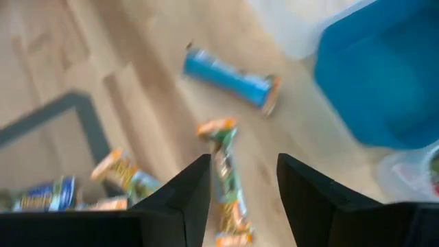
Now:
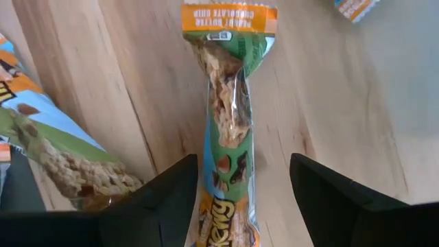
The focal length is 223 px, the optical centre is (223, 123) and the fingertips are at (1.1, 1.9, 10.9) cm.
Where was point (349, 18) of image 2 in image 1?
[265, 113]
